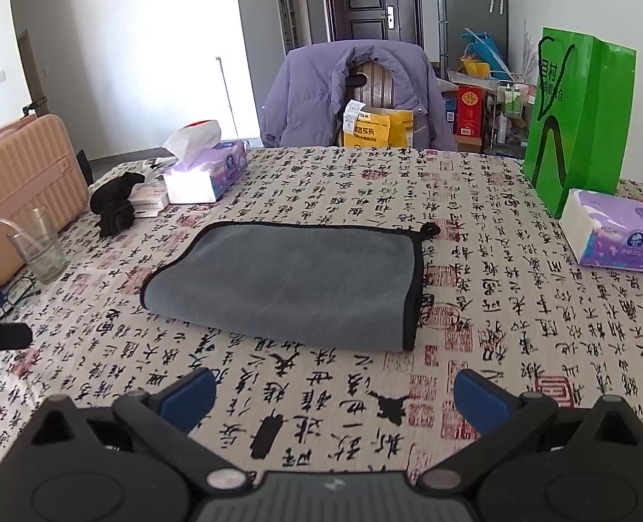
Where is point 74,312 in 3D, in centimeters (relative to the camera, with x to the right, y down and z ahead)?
(-33.9, 6.5, 41.5)

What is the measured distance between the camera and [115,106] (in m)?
3.034

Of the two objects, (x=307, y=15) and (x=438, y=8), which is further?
(x=307, y=15)

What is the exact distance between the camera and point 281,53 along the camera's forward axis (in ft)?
10.078

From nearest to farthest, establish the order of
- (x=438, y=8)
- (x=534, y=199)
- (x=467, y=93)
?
(x=534, y=199) → (x=467, y=93) → (x=438, y=8)

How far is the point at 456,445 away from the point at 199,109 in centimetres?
326.3

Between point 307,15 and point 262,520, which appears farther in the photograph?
point 307,15

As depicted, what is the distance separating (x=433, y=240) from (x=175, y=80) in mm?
3137

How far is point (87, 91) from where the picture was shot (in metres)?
2.974

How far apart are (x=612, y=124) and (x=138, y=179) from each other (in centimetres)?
80.8

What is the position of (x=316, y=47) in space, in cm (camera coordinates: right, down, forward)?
(-2.1, -66.5, 100.2)

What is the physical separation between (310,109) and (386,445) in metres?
1.008

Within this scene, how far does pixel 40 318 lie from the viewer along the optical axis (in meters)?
0.417

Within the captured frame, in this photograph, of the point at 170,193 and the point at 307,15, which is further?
the point at 307,15

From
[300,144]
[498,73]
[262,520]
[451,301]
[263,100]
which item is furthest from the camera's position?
[263,100]

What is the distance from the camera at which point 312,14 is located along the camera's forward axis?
362.4cm

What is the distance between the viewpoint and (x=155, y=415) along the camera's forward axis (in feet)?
0.238

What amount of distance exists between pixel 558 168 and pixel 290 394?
463mm

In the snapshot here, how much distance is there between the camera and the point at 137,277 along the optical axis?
45.7 centimetres

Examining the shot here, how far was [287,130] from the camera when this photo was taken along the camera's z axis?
1.101m

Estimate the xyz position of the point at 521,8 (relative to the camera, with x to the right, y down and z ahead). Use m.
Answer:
(1.295, -1.723, 1.735)

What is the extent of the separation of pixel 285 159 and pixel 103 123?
3.584m

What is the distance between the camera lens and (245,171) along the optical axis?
0.687 m
